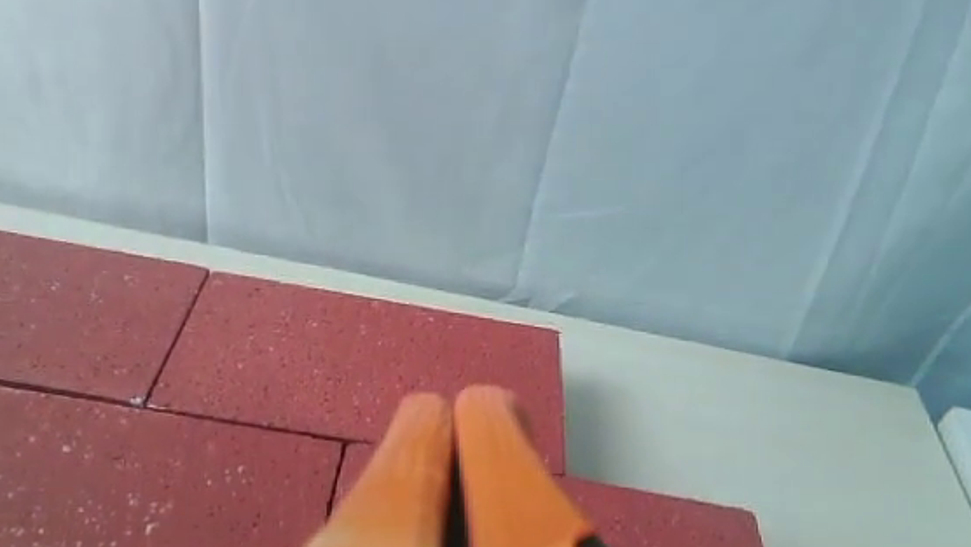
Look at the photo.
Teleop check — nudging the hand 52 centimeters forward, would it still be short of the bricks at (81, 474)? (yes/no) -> no
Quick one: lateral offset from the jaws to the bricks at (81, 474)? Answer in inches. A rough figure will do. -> 7 inches to the left
